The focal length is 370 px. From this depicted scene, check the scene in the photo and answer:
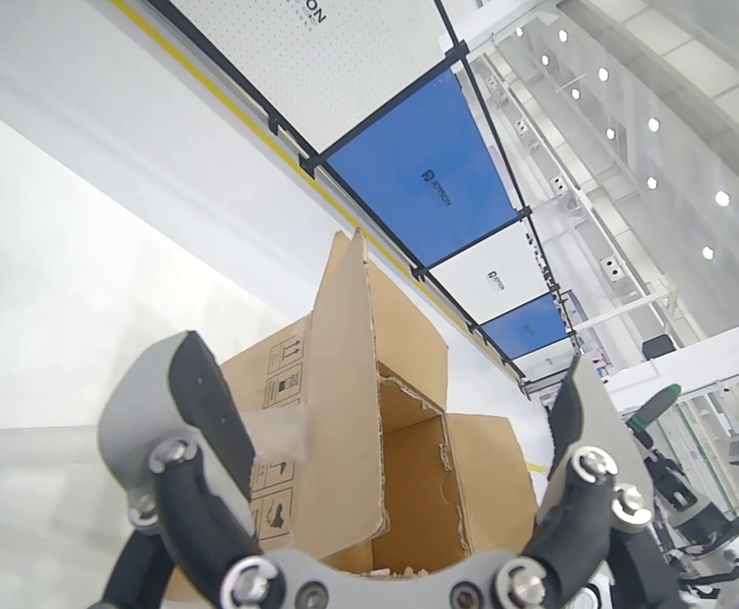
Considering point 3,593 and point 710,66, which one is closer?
point 3,593

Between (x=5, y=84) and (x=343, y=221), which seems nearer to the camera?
(x=5, y=84)

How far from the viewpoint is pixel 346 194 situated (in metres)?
2.825

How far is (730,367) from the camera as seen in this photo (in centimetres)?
524.0

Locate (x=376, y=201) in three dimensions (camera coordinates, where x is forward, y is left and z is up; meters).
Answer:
(2.830, -0.056, 0.761)

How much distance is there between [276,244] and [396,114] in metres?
1.145

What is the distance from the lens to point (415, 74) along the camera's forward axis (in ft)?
6.960

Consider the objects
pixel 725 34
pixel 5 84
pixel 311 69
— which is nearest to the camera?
pixel 5 84

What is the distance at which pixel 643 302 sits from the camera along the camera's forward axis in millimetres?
7109

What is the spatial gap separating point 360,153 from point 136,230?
223.1 centimetres

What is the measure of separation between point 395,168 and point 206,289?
2.331m

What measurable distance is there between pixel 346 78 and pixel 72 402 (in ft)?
7.283

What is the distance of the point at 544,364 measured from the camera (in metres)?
5.806

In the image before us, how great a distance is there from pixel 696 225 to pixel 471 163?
299.51 inches

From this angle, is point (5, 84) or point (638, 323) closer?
point (5, 84)

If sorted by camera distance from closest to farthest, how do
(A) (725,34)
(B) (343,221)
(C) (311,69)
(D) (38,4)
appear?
(D) (38,4) → (C) (311,69) → (B) (343,221) → (A) (725,34)

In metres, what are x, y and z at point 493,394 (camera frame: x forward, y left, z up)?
(4.239, -1.470, -1.063)

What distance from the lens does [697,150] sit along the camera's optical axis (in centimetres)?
721.0

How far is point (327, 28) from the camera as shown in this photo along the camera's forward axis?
189.3cm

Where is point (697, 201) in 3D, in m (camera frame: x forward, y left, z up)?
(7.055, -6.644, 2.126)

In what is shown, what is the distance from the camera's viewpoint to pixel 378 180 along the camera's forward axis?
2.677 meters

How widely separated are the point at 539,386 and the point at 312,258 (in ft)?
17.691

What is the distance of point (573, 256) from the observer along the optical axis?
778.6cm
